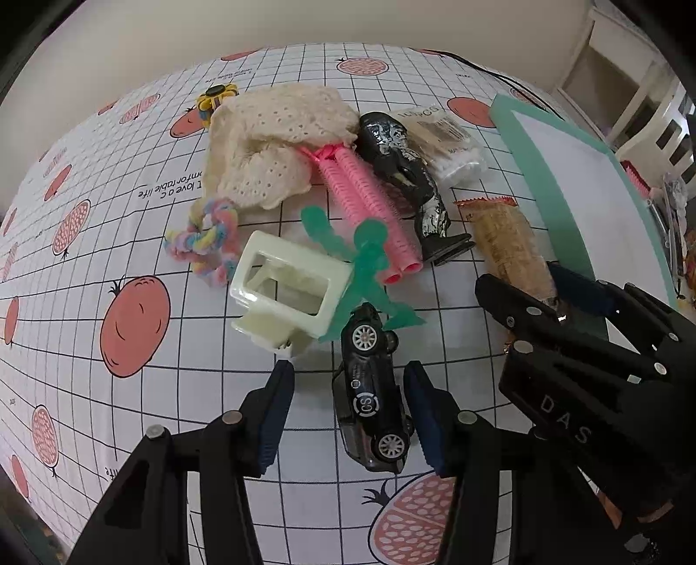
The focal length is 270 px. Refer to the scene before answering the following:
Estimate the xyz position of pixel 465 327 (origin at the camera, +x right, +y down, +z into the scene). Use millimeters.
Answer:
(66, 16, 138)

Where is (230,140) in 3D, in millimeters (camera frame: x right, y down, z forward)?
(-76, -105, 141)

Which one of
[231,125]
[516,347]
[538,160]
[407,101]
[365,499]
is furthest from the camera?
[407,101]

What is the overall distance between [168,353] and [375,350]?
0.119m

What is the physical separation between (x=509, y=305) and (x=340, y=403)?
0.084 metres

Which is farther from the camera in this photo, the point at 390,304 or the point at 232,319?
the point at 232,319

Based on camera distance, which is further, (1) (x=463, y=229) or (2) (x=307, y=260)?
(1) (x=463, y=229)

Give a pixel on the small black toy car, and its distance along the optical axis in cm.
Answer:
(372, 396), 9.3 cm

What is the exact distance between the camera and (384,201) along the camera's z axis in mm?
127

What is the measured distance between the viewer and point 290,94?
4.37 inches

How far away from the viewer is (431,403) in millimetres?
83

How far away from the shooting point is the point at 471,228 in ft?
0.512

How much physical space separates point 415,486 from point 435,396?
2.72 inches

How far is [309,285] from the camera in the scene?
0.122m

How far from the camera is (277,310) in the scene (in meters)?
0.110

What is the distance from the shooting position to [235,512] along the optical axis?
0.041m

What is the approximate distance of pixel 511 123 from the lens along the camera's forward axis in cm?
17.3

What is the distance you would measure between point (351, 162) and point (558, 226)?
0.155m
